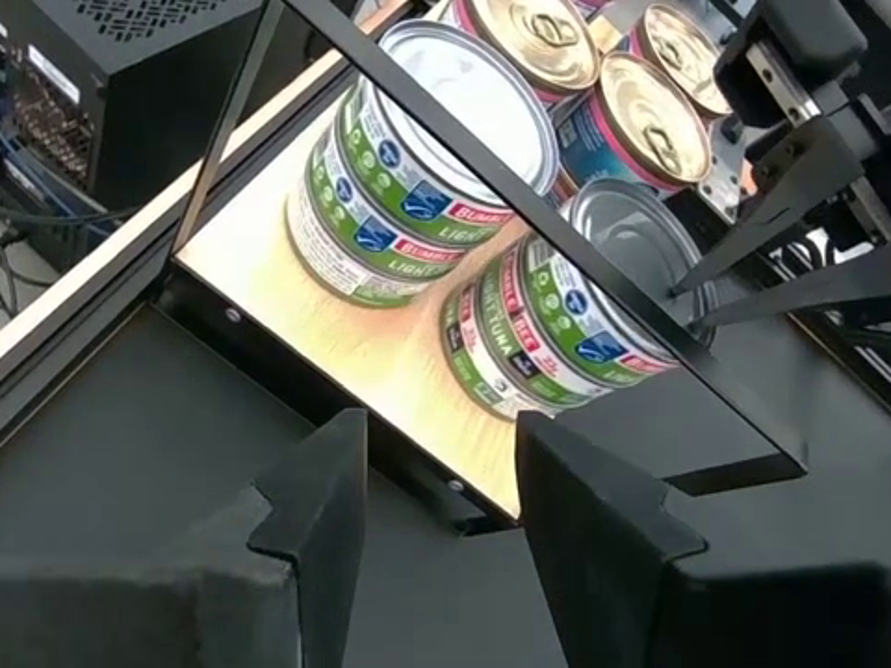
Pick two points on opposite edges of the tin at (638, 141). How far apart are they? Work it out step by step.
Real size ≈ 7.7 cm
Endpoints: (582, 104), (698, 181)
Apparent size = √((698 − 582)² + (181 − 104)²) = 139 px
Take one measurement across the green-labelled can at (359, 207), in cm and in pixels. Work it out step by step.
Real size ≈ 7.2 cm
Endpoints: (310, 163), (437, 277)
Apparent size = √((437 − 310)² + (277 − 163)²) = 171 px
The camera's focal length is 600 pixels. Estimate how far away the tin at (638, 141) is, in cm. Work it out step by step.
Distance = focal length × real size ÷ apparent size = 600 × 7.7 ÷ 139 = 33.2 cm
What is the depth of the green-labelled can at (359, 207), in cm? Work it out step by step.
Distance = focal length × real size ÷ apparent size = 600 × 7.2 ÷ 171 = 25.3 cm
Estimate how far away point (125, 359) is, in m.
0.27
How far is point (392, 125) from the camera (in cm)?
20.8
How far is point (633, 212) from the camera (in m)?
0.26
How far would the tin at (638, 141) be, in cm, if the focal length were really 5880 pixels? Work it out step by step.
Distance = focal length × real size ÷ apparent size = 5880 × 7.7 ÷ 139 = 325.7 cm
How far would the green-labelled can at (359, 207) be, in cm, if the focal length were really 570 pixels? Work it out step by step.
Distance = focal length × real size ÷ apparent size = 570 × 7.2 ÷ 171 = 24.0 cm
